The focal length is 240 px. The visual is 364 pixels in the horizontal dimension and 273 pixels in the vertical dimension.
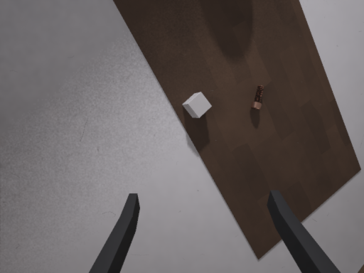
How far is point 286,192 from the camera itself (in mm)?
339

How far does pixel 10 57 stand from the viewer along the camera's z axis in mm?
221

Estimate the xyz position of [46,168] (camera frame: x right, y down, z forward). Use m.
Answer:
(-0.135, 0.032, 0.239)

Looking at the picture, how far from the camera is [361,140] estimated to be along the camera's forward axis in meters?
0.382

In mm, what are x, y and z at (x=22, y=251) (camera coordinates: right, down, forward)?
(-159, 115, 238)

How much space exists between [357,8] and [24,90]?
455 millimetres

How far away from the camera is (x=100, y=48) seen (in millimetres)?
245

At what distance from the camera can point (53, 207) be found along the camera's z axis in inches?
9.60

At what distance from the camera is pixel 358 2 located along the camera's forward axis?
35.5 centimetres

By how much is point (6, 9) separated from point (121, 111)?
0.136 metres

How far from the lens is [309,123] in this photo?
34.2cm

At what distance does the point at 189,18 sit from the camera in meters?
0.271

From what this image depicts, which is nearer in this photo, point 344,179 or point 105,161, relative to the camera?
point 105,161

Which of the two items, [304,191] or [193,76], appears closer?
[193,76]

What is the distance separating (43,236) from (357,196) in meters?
0.452

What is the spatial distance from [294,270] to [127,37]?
1.299 ft

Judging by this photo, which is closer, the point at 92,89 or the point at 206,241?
the point at 92,89
